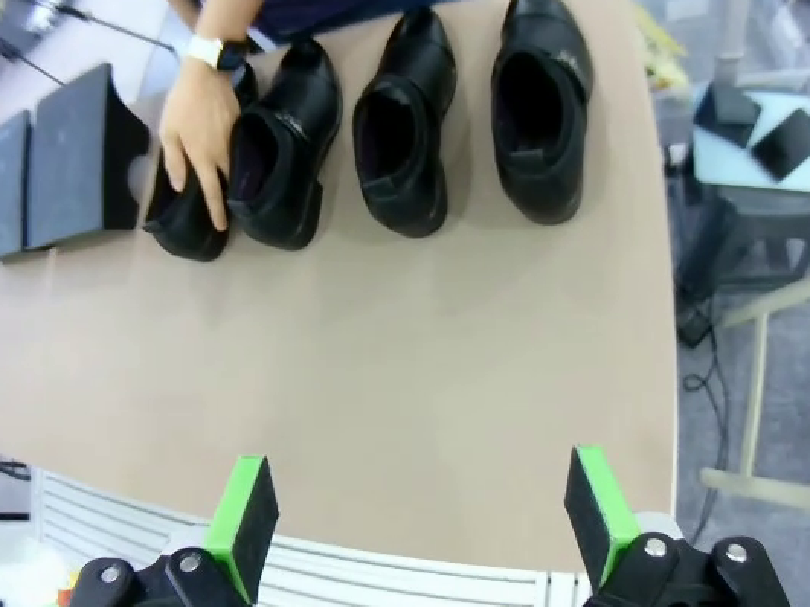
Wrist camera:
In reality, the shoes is 8 cm wide.
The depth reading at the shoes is 50 cm.
